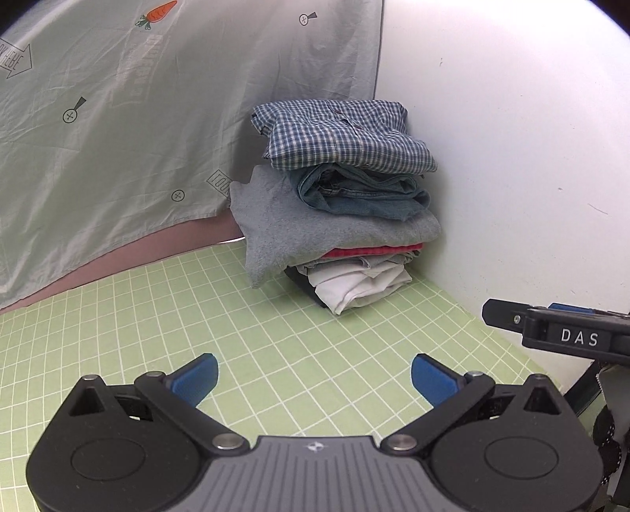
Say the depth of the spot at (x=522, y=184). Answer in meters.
0.371
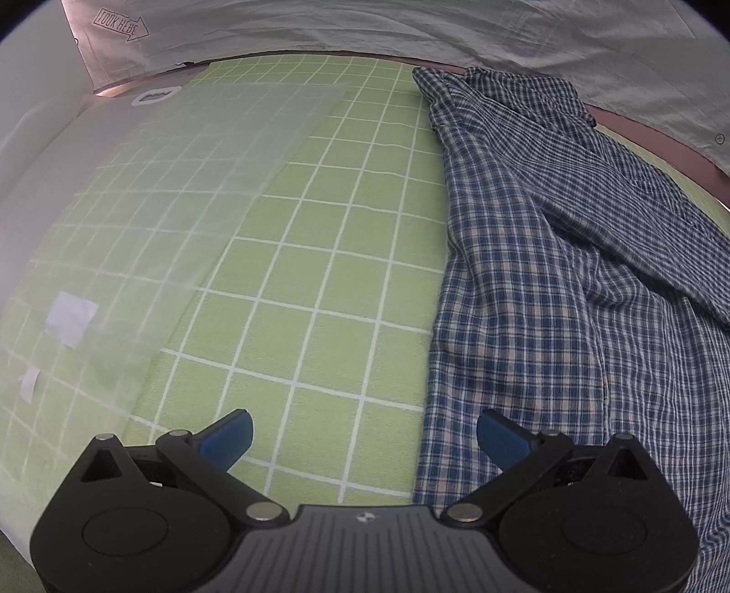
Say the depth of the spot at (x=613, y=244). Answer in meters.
0.209
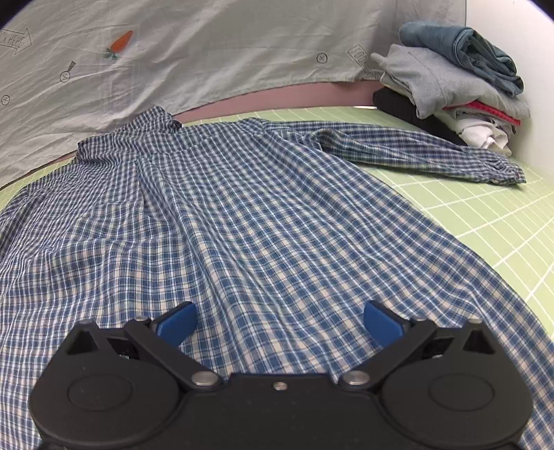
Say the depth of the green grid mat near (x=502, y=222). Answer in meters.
0.229
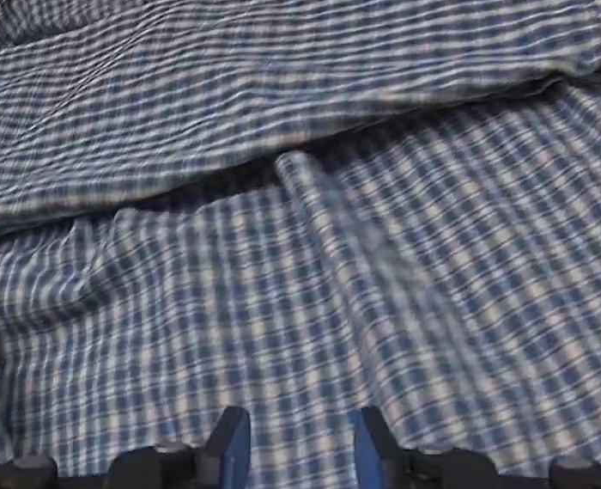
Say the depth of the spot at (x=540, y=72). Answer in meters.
0.246
